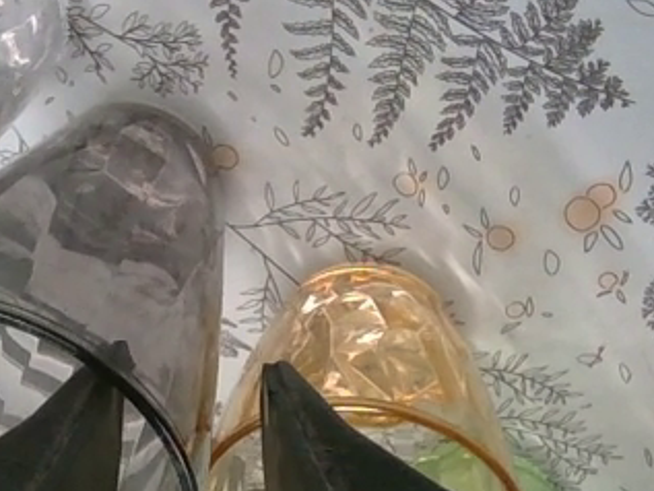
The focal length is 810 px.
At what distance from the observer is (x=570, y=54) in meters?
0.236

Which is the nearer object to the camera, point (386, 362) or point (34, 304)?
point (34, 304)

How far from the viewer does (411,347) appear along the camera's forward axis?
0.743ft

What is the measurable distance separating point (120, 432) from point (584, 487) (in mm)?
220

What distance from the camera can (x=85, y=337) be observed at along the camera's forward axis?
0.419 feet

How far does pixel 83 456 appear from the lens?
0.311 feet

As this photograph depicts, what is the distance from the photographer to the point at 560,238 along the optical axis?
261 mm

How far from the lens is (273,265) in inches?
10.66

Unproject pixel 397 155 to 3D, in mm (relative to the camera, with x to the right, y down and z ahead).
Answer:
(20, -27, 252)

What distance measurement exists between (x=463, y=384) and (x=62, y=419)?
0.132 m

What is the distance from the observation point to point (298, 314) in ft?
0.852

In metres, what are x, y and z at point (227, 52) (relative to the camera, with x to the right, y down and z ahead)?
(-0.030, -0.057, 0.240)

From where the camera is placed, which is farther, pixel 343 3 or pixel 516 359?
pixel 516 359

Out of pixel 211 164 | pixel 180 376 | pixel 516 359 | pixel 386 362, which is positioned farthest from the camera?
pixel 516 359

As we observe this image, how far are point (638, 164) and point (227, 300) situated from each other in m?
0.132

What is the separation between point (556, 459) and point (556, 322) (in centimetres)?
5.6

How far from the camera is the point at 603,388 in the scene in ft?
0.930

